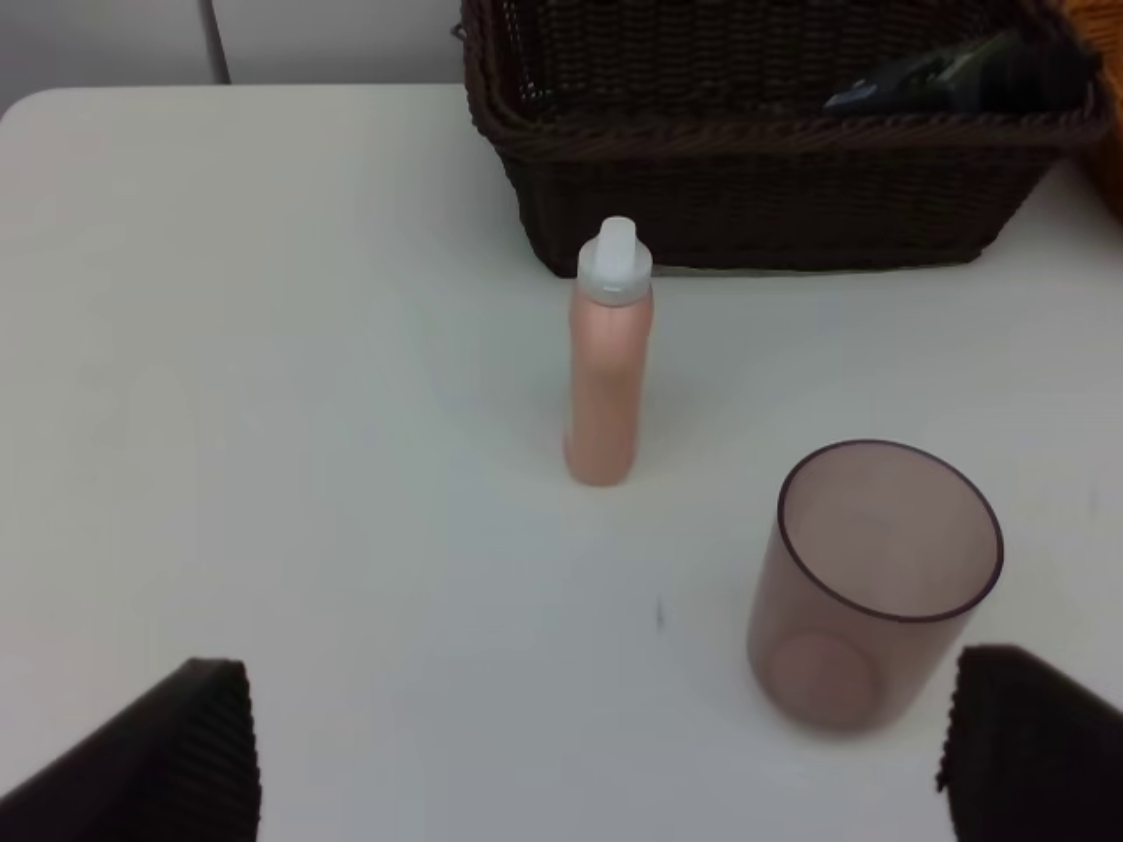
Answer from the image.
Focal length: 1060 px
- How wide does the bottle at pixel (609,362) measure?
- 2.9cm
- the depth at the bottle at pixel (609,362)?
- 41.3cm
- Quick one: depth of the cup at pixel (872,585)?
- 40.1cm
